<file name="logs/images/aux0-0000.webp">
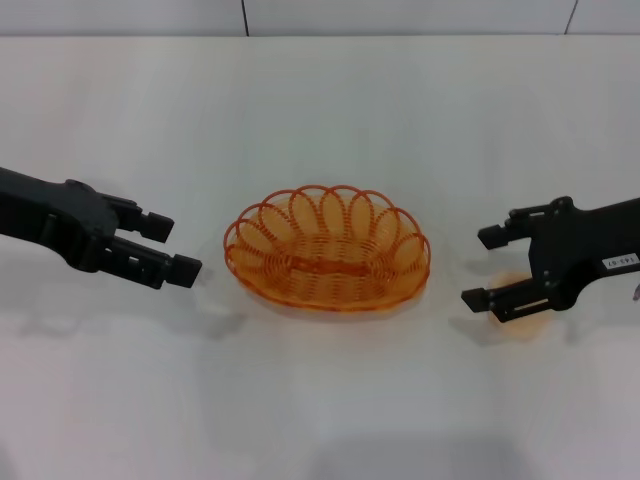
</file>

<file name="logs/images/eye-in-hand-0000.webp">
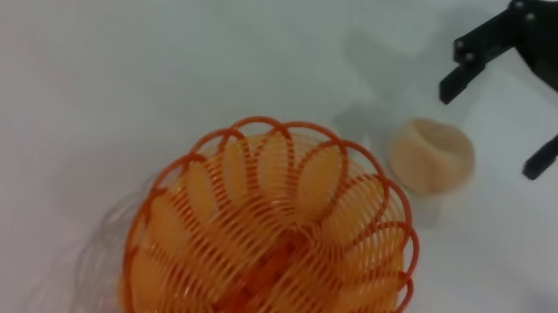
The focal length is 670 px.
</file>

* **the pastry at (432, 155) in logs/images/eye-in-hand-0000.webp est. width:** 5.8 cm.
